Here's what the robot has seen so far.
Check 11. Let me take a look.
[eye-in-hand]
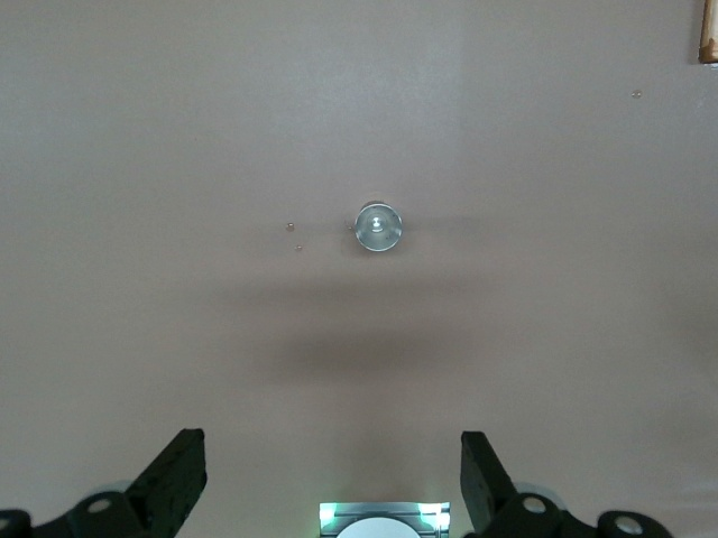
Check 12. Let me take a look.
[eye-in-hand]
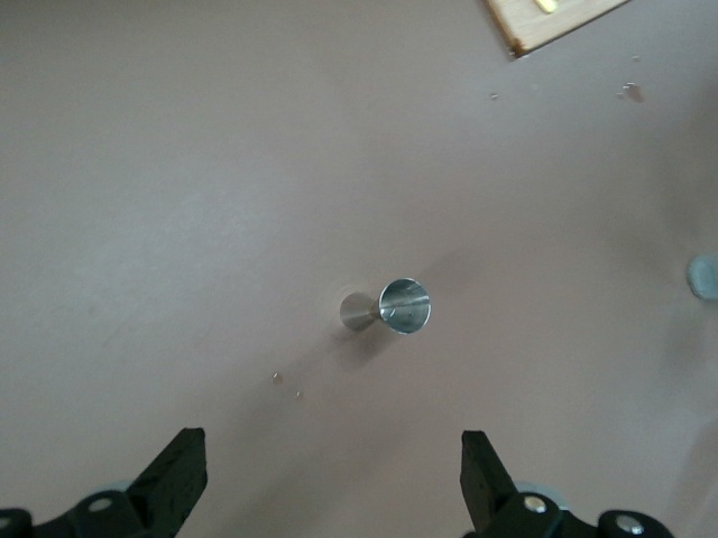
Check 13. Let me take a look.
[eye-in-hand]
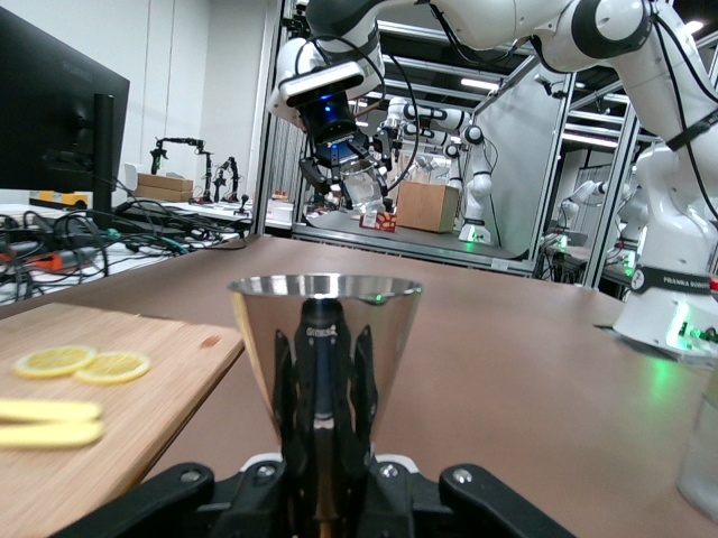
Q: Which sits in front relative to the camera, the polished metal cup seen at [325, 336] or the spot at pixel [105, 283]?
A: the polished metal cup seen at [325, 336]
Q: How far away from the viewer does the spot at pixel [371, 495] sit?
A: ~103 mm
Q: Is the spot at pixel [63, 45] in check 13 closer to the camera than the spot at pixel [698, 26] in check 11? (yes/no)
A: no
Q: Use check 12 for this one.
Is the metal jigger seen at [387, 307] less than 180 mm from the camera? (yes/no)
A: no
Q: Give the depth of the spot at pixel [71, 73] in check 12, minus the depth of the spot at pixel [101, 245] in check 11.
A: -166 mm
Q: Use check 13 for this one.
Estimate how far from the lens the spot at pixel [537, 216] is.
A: ~2102 mm
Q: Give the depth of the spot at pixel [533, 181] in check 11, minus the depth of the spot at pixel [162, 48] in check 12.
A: 112 mm
